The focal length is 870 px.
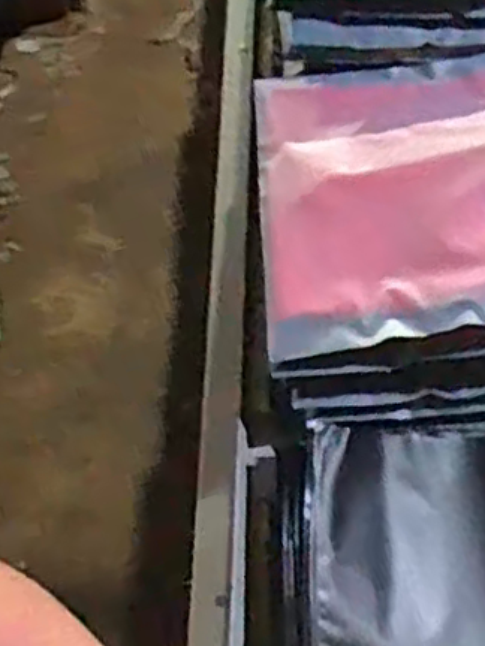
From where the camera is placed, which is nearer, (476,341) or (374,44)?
(476,341)

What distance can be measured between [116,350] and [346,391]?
4.110ft

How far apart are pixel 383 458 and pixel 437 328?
107 mm

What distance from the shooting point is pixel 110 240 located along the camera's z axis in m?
1.945

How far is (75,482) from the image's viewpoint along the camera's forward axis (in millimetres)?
1741

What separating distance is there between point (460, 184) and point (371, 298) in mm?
104

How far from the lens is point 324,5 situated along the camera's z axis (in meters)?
0.669

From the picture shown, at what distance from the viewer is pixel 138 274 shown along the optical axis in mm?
1904

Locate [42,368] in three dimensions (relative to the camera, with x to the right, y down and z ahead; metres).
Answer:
(-0.398, 0.089, 1.821)

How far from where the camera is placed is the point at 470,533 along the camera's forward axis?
1.976 ft

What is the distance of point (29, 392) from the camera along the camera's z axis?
1.806 meters

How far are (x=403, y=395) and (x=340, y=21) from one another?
297 mm

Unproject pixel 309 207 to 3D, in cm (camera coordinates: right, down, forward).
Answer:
(4.9, -8.4, 62.5)

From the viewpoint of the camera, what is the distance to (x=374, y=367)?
607 millimetres

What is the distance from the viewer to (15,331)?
185.8cm

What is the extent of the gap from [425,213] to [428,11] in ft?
0.588

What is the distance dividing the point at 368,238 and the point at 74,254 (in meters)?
1.431

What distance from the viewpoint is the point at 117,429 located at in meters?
1.778

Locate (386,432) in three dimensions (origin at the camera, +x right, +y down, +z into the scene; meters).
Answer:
(0.107, 0.081, 0.640)
